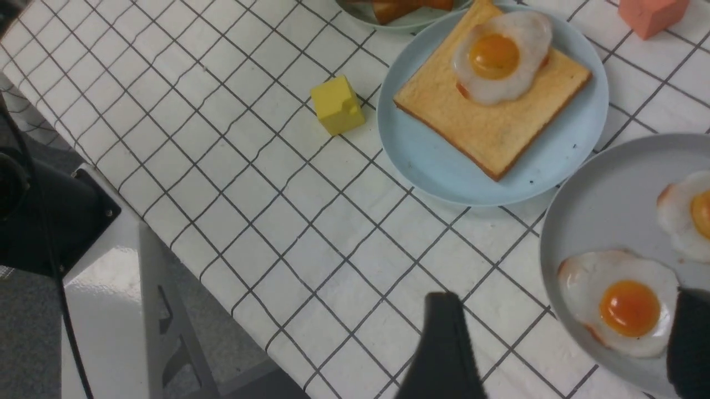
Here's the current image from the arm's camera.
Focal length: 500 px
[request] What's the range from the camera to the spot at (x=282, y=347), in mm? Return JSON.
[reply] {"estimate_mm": 420}
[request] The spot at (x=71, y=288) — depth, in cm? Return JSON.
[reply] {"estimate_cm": 50.1}
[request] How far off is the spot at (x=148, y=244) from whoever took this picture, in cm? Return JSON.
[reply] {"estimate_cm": 50.5}
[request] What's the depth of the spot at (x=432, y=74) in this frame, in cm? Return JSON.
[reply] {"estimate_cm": 43.1}
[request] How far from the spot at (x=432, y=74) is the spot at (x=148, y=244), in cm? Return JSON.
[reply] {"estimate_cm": 32.1}
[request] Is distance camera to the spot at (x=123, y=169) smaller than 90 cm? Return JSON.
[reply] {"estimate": true}
